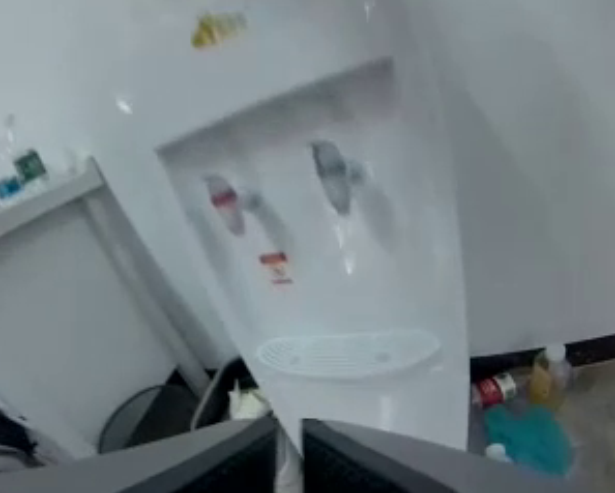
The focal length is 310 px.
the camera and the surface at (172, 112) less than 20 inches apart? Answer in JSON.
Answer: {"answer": true}
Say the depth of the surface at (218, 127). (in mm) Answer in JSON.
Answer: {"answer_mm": 289}
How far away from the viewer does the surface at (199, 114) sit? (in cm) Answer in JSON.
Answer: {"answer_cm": 26.5}
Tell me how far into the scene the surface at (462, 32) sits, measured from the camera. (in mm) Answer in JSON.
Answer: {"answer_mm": 405}
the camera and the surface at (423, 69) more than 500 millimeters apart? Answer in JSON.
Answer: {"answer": false}
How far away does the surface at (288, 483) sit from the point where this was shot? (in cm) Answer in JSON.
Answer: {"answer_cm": 59.5}
